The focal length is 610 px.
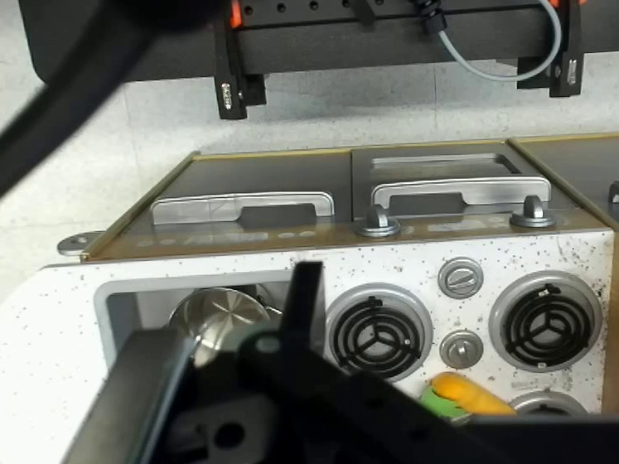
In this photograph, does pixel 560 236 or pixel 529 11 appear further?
pixel 560 236

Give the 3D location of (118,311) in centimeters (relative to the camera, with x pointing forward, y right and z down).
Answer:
(76.1, -22.3, 9.3)

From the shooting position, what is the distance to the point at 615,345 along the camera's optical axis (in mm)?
677

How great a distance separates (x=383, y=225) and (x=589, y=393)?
330 mm

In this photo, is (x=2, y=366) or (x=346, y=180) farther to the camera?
(x=346, y=180)

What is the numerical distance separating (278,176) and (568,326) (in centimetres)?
55.0

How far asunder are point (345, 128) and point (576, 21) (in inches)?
28.01

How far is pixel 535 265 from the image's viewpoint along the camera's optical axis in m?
0.675

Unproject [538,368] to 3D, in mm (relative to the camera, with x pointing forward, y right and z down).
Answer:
(712, 276, 165)

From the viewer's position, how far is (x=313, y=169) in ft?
3.586

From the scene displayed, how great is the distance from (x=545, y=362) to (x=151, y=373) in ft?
2.254

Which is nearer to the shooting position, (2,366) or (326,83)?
(2,366)

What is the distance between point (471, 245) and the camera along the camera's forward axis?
2.224ft

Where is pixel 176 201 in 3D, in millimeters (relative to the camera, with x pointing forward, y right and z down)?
(853, -178, -42)

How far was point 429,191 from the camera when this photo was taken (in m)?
0.824

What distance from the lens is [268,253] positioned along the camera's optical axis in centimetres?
71.4

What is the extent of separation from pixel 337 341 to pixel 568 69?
1.304ft

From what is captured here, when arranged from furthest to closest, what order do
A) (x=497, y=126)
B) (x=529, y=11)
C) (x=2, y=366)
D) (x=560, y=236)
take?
(x=497, y=126) → (x=2, y=366) → (x=560, y=236) → (x=529, y=11)

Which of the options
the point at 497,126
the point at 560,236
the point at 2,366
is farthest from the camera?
the point at 497,126

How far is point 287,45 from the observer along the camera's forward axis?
0.579 m

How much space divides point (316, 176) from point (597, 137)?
573mm

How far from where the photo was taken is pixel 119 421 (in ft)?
0.318

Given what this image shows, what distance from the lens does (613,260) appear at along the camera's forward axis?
2.173ft
